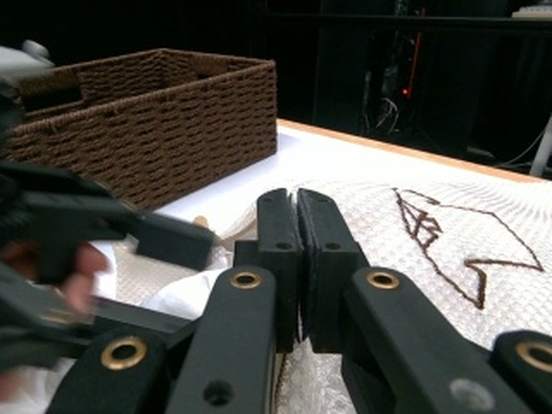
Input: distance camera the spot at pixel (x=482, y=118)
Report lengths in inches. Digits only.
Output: 66.3
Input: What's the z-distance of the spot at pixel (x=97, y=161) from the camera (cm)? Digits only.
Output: 33.0
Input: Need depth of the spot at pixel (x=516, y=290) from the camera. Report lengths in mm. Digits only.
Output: 262
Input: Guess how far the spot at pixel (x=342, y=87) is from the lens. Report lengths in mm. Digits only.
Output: 1500
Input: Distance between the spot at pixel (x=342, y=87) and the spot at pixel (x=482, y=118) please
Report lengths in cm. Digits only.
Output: 67.6
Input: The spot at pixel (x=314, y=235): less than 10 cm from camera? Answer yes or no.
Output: Yes
